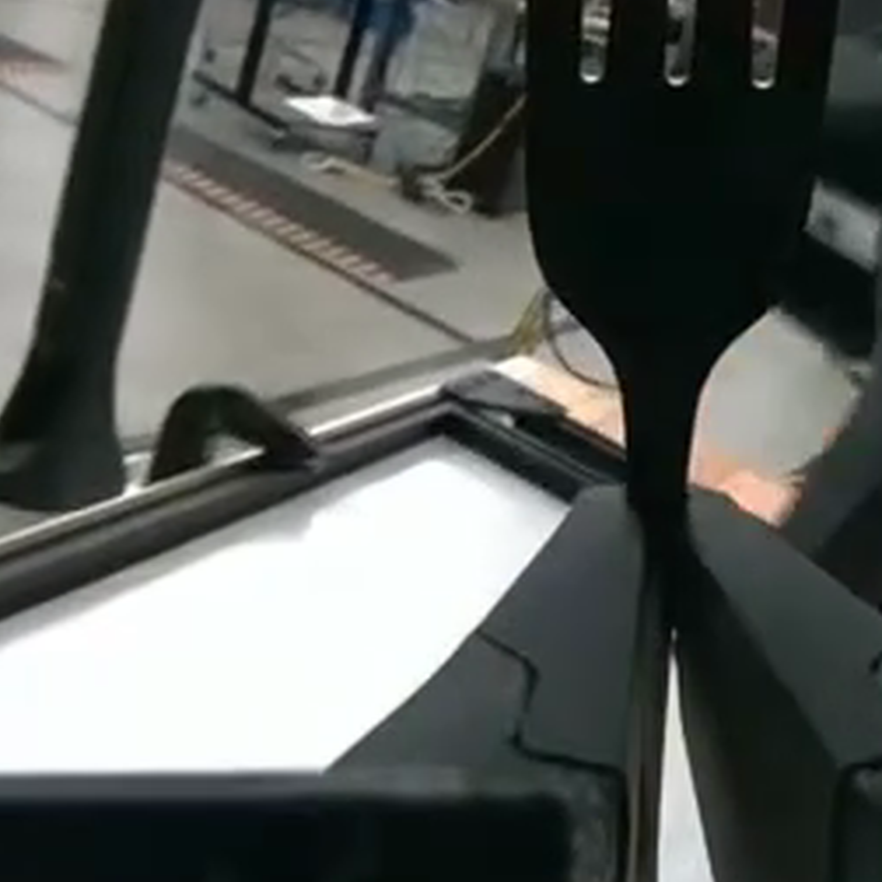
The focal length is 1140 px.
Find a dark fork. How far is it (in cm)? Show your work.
Location: (670, 159)
Edges: (531, 99), (817, 124)
Span in pixels = √((817 - 531)² + (124 - 99)²) = 287 px
Actual span ≈ 2.4 cm
Distance = focal length × actual span / span in pixels = 1140 × 2.4 / 287 = 9.5 cm
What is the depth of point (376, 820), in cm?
3.4
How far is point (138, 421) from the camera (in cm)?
222.2
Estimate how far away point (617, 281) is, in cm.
9.8
